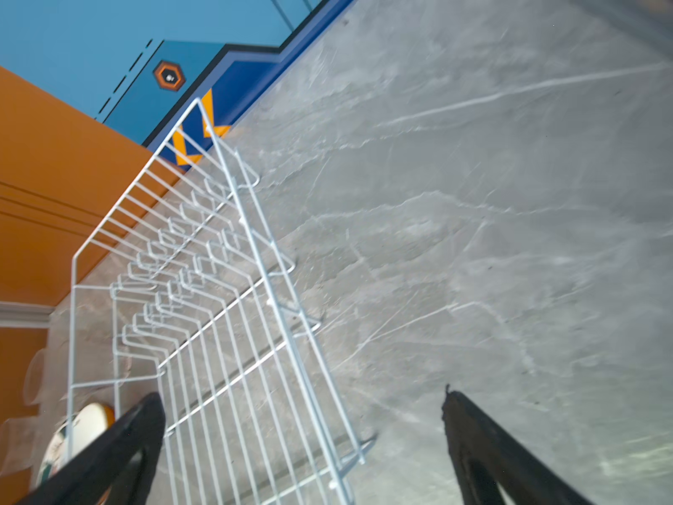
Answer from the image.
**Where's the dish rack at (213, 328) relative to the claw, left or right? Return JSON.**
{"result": "left"}

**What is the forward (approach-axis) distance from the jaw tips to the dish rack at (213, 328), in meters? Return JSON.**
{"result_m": 0.251}

